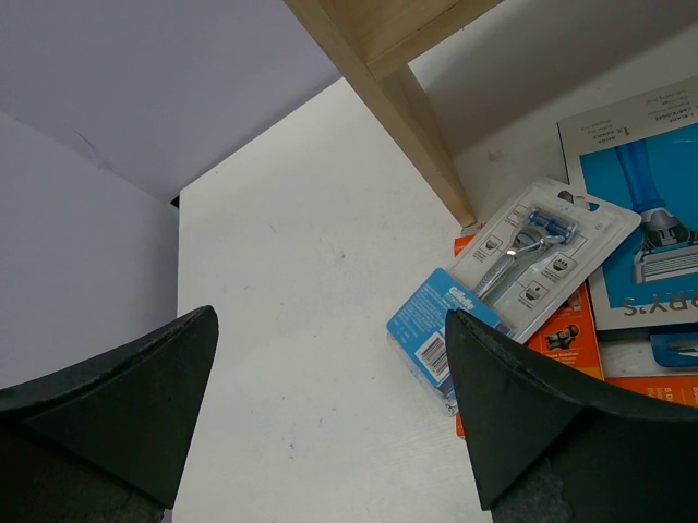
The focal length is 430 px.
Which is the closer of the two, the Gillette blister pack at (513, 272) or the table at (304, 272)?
the Gillette blister pack
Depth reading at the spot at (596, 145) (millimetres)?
345 mm
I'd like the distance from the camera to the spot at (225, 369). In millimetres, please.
531 mm
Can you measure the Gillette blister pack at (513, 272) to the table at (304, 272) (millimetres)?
257 mm
